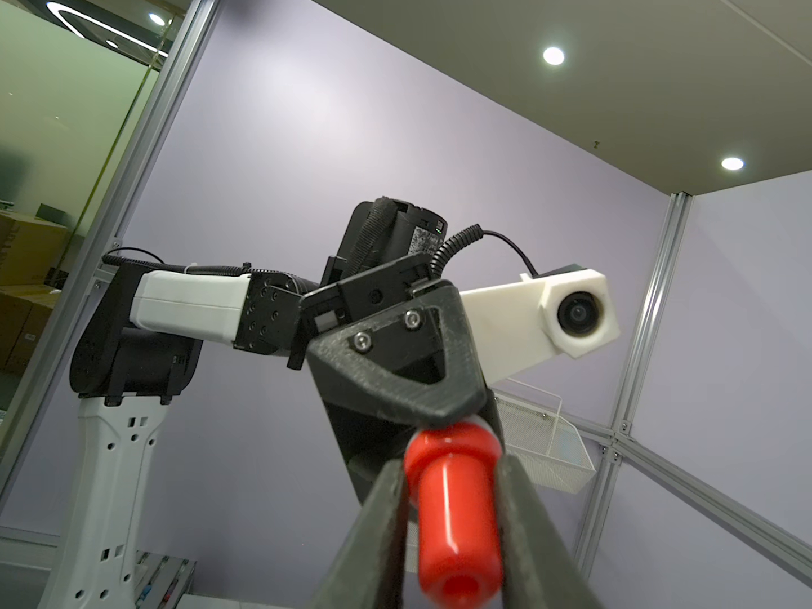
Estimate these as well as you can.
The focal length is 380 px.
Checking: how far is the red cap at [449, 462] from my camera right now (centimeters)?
9.1 cm

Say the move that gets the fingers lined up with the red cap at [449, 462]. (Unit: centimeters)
0.0 cm to the left, 0.8 cm up

